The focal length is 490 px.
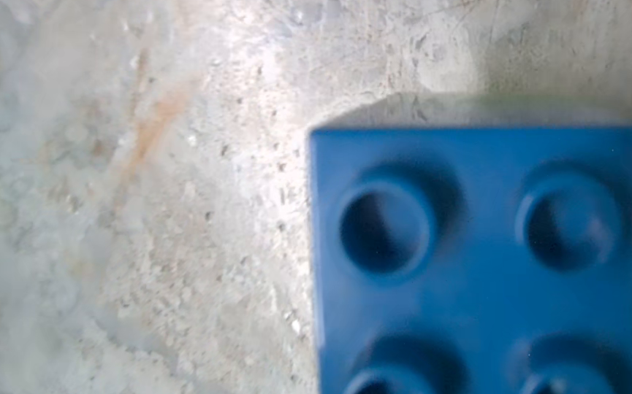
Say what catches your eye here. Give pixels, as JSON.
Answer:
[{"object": "dark-blue brick", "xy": [474, 318]}]

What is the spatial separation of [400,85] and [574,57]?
0.042 meters

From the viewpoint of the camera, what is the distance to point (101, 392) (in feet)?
0.537

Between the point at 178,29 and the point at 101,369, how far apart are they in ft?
0.285

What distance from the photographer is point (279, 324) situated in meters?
0.142

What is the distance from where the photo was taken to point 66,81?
148 millimetres

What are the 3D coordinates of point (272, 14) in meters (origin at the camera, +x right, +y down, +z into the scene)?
(-0.010, -0.042, 0.125)

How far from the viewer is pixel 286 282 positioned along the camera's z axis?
0.139m

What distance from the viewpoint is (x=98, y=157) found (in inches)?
5.86

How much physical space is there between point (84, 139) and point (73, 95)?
11 mm

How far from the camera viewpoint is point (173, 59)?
13.7cm

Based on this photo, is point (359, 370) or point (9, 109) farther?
point (9, 109)

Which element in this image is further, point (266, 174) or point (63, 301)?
point (63, 301)

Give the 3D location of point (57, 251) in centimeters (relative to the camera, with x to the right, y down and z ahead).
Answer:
(-6.3, 1.1, 15.8)

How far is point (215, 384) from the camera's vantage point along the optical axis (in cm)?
15.2

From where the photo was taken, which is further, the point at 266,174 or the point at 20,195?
the point at 20,195

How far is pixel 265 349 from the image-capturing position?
145 millimetres

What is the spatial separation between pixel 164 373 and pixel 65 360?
27 millimetres
